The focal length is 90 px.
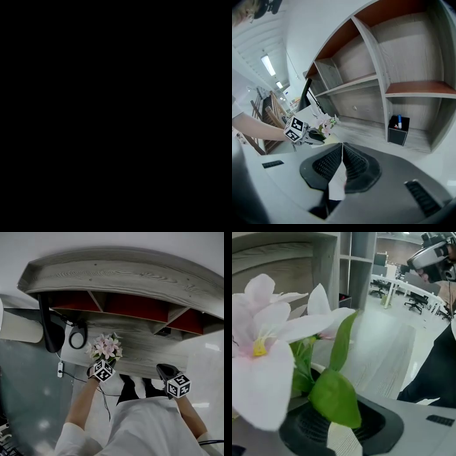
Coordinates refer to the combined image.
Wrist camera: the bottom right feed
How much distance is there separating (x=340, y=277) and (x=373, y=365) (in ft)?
1.564

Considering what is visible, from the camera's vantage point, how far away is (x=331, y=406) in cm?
6.8

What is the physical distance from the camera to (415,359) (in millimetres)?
1210

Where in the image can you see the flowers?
(257, 352)

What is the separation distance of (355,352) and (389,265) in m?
2.435

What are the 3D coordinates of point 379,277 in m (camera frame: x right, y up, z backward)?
(0.855, 1.561, -1.865)

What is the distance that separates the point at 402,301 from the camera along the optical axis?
2920mm

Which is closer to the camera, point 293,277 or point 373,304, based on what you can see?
point 293,277

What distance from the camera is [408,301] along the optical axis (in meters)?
3.033

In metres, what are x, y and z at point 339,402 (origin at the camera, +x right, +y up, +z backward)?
(-0.003, -0.047, -0.069)

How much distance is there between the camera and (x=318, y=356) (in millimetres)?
305

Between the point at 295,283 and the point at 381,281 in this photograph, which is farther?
the point at 381,281

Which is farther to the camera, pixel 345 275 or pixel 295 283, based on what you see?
pixel 345 275

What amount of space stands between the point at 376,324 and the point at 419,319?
2.567 meters

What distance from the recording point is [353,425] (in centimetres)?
6.4

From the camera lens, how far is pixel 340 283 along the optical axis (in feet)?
1.569

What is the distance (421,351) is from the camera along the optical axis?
132.3cm

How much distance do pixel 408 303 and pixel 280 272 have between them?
3.553m

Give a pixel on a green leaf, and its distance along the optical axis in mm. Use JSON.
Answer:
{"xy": [334, 398], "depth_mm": 70}
